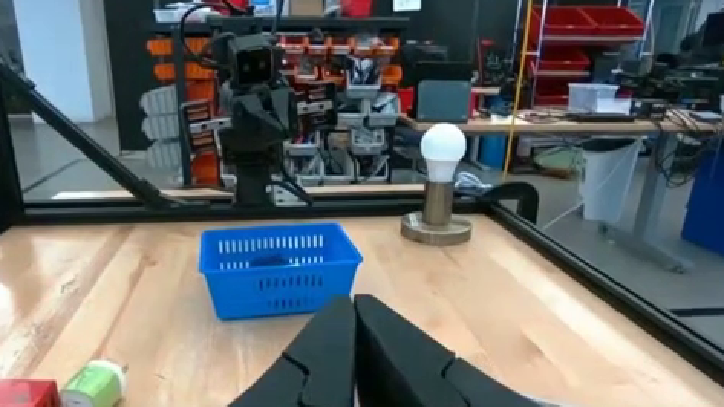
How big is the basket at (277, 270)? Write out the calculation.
True span ≈ 14.0 cm
Edge pixels: (206, 275), (357, 265)
Apparent span = sqrt((357 - 206)^2 + (275 - 265)^2) = 151 px
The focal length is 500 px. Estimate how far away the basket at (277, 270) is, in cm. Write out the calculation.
Depth = focal length * true span / apparent span = 500 * 14.0 / 151 = 46.4 cm
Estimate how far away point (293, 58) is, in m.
2.164
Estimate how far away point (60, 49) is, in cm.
456.8
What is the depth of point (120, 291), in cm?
53.0
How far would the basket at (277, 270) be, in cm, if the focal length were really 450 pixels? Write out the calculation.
Depth = focal length * true span / apparent span = 450 * 14.0 / 151 = 41.7 cm
